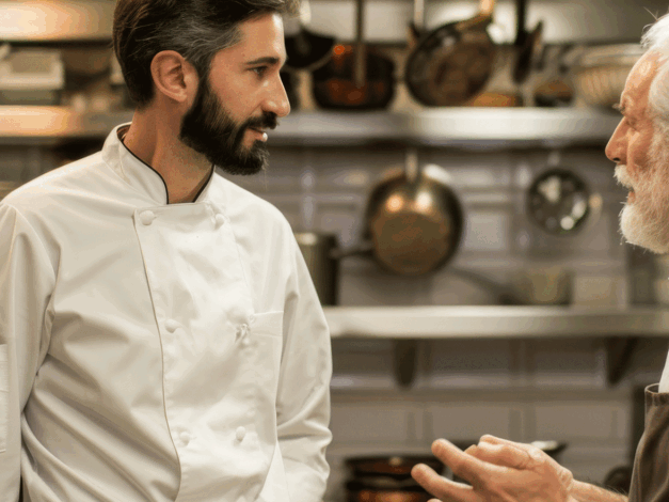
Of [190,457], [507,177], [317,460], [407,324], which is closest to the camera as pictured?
[190,457]

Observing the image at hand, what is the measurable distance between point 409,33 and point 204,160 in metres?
1.45

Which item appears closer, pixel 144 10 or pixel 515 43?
pixel 144 10

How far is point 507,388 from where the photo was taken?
9.21 ft

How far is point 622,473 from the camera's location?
236 centimetres

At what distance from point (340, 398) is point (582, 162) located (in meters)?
1.13

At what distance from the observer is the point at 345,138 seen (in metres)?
2.46

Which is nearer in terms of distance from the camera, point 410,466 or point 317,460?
point 317,460

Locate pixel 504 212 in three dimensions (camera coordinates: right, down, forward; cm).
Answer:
(57, -13, 284)

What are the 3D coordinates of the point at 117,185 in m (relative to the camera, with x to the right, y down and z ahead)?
(-0.33, -0.10, 1.33)

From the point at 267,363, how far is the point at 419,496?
101 cm

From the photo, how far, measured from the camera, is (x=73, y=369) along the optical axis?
1230 mm

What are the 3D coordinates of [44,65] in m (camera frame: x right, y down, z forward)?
(-0.85, -0.54, 2.57)

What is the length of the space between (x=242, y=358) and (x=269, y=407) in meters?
0.10

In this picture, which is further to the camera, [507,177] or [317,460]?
[507,177]

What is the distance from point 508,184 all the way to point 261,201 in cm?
148

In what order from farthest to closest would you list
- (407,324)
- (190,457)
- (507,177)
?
(507,177)
(407,324)
(190,457)

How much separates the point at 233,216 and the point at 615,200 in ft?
5.77

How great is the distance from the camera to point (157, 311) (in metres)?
1.28

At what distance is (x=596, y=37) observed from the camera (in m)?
2.74

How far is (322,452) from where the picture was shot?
5.06ft

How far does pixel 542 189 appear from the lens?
9.13 feet

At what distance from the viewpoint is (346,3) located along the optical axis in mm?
2802
